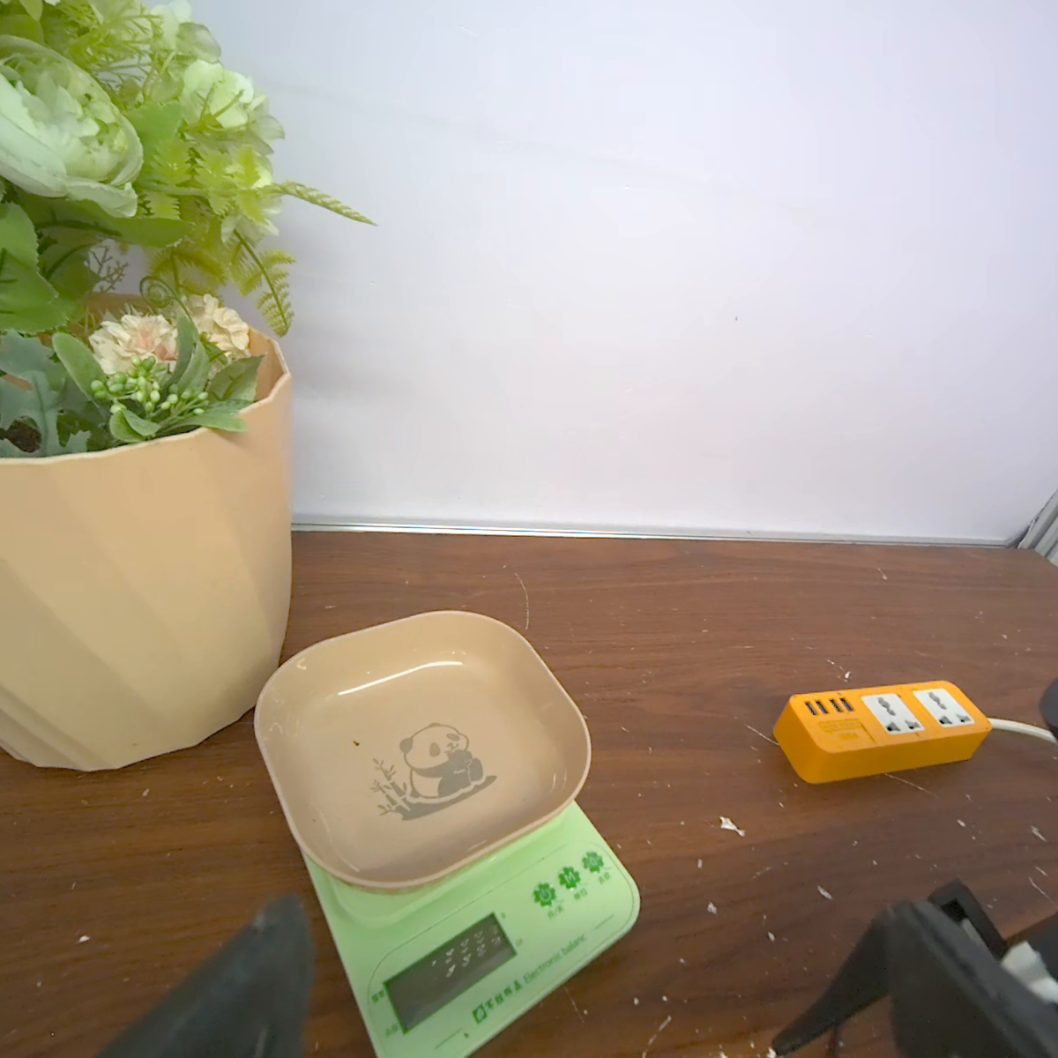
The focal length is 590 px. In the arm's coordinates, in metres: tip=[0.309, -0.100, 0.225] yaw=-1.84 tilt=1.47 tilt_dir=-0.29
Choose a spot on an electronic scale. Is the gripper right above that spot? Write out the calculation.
Electronic scale: pixel (478, 914)
Where the gripper would land: below the image
Offset right in the image ≈ -0.015 m
Offset up in the image ≈ 0.097 m
Image right, in the arm's axes = (cos(yaw), sin(yaw)) = (cos(-1.84), sin(-1.84)) = (-0.266, -0.964)
Image up, in the arm's axes = (-sin(yaw), cos(yaw)) = (0.964, -0.266)
Move = offset right × image right + offset up × image up = -0.015 × (-0.266, -0.964) + 0.097 × (0.964, -0.266) = (0.097, -0.011) m
Goal = tip + move = (0.309, -0.100) + (0.097, -0.011) = (0.406, -0.111) m
Distance to move = √(0.097² + (-0.011)²) = 0.098 m
Lined up (within 0.02 m)? 0.098 ≥ 0.02, so no
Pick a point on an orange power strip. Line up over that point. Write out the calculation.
Orange power strip: pixel (884, 727)
Where the gripper would land: below the image
Offset right in the image ≈ 0.243 m
Offset up in the image ≈ 0.240 m
Image right, in the arm's axes = (cos(yaw), sin(yaw)) = (cos(-1.84), sin(-1.84)) = (-0.266, -0.964)
Image up, in the arm's axes = (-sin(yaw), cos(yaw)) = (0.964, -0.266)
Move = offset right × image right + offset up × image up = 0.243 × (-0.266, -0.964) + 0.240 × (0.964, -0.266) = (0.167, -0.298) m
Goal = tip + move = (0.309, -0.100) + (0.167, -0.298) = (0.476, -0.398) m
Distance to move = √(0.167² + (-0.298)²) = 0.342 m
Lined up before moving (within 0.02 m)? 0.342 ≥ 0.02, so no
